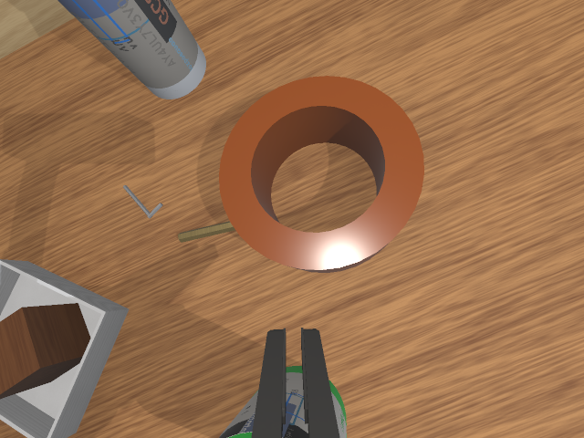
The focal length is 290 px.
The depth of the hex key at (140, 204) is 235 mm.
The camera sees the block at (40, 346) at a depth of 183 mm.
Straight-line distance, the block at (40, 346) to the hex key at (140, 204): 110 mm.
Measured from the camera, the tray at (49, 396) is 214 mm away.
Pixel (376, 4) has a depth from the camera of 237 mm.
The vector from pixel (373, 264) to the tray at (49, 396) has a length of 252 mm.
